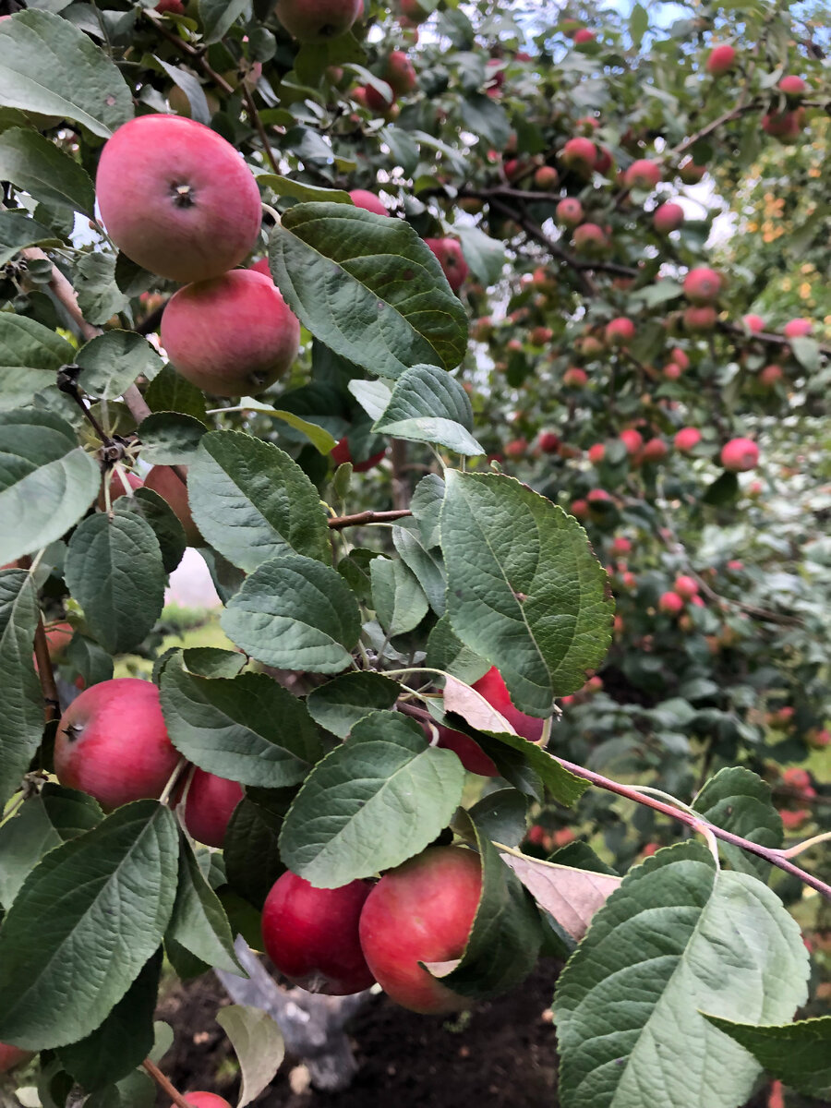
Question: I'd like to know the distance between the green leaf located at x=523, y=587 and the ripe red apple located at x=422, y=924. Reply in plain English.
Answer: 0.114 m

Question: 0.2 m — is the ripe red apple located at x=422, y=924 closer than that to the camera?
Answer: No

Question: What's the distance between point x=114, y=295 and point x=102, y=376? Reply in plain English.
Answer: Just about 0.046 m.

